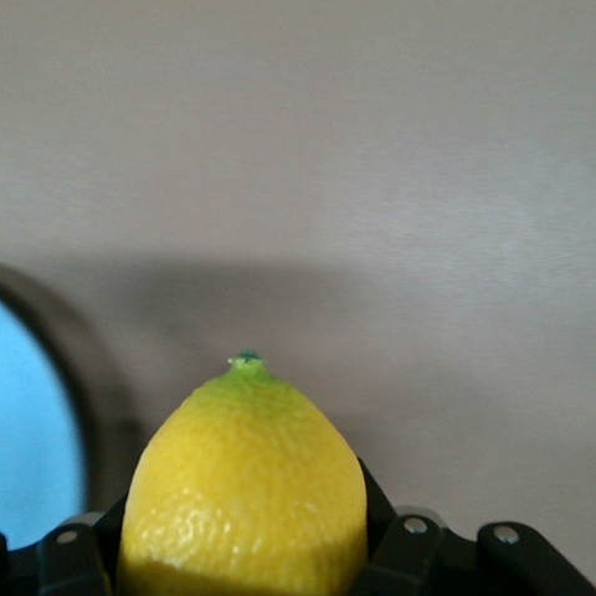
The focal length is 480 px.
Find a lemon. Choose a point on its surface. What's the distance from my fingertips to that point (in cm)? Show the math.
Where the fingertips would meet: at (260, 474), depth ≈ 16.4 cm
Lemon: at (246, 502), depth ≈ 9.8 cm
Forward = object depth - fingertip depth = 9.8 - 16.4 = -6.6 cm
Right of the fingertips ≈ 0.1 cm
Down from the fingertips ≈ -1.8 cm
Distance = sqrt(forward^2 + right^2 + down^2) = sqrt((-6.6)^2 + 0.1^2 + (-1.8)^2) = 6.8 cm
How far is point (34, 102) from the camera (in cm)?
21.4
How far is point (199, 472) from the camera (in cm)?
10.3
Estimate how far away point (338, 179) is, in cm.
20.3
